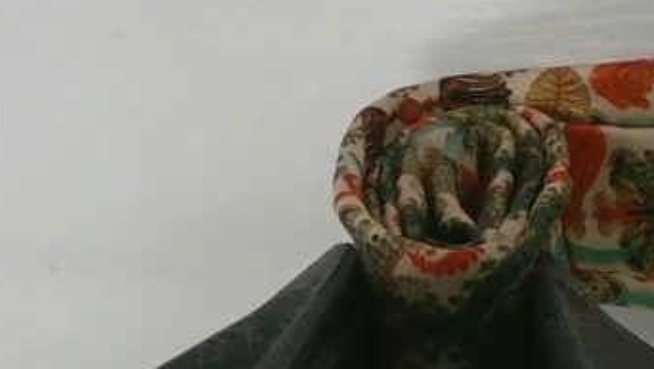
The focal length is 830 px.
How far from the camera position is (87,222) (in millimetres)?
278

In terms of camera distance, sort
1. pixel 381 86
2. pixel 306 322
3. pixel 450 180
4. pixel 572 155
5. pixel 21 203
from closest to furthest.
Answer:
1. pixel 306 322
2. pixel 450 180
3. pixel 572 155
4. pixel 381 86
5. pixel 21 203

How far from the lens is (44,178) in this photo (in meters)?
0.282

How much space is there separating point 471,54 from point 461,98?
0.020 meters

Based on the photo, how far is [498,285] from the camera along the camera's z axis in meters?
0.115

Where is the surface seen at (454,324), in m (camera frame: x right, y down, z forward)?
(0.018, 0.020, 0.117)

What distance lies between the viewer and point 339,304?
0.380 feet

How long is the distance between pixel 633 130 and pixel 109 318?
19.1cm

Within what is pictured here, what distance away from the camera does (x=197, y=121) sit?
23.9cm

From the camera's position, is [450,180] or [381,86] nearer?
[450,180]

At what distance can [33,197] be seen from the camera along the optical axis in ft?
0.946

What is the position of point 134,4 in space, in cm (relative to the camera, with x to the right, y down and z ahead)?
(-5.1, -4.9, 23.8)

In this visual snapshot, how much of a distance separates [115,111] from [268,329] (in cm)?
16.4

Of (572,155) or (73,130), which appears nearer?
(572,155)

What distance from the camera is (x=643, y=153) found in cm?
15.9

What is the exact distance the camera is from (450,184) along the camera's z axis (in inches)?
5.71

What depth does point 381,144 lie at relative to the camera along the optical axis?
15.9 cm

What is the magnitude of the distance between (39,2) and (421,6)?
12.4 centimetres

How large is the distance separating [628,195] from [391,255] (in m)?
0.070

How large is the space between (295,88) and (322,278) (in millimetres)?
100

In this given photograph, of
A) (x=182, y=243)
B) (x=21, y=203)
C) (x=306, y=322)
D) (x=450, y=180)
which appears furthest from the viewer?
(x=21, y=203)

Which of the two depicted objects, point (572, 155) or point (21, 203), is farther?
point (21, 203)

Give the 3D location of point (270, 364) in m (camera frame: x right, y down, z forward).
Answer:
(-0.006, 0.020, 0.093)
